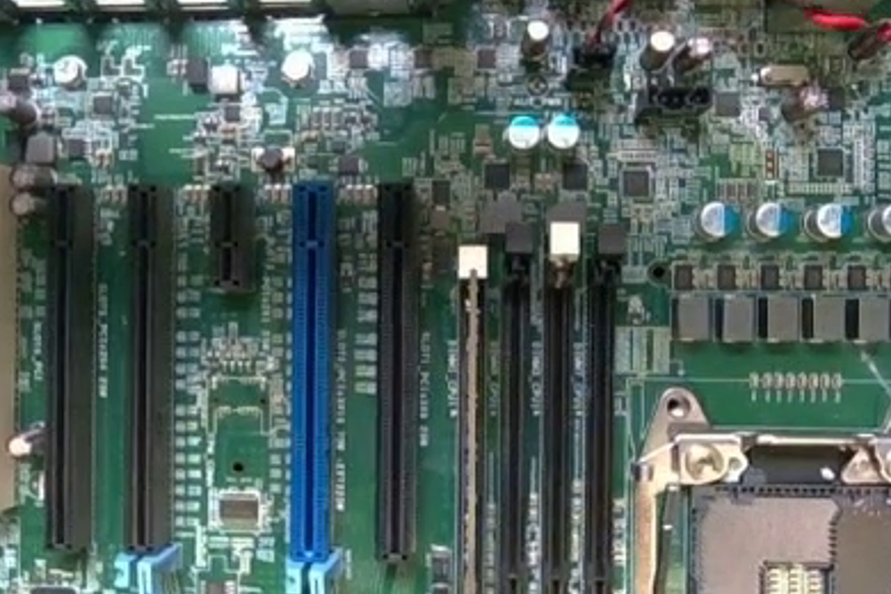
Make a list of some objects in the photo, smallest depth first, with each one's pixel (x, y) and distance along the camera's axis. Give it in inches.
black expansion slot: [398, 282]; 8.4 in
black expansion slot: [231, 209]; 8.5 in
black memory slot: [151, 225]; 8.6 in
black memory slot: [69, 362]; 8.7 in

